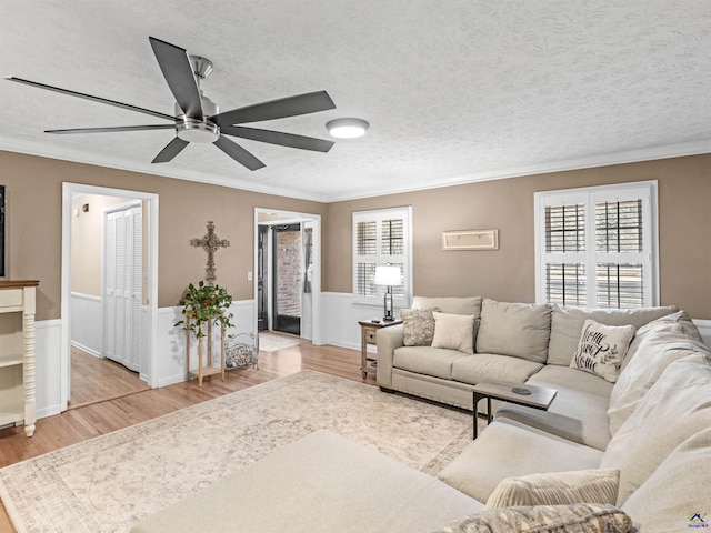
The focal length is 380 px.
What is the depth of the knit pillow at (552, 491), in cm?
102.4
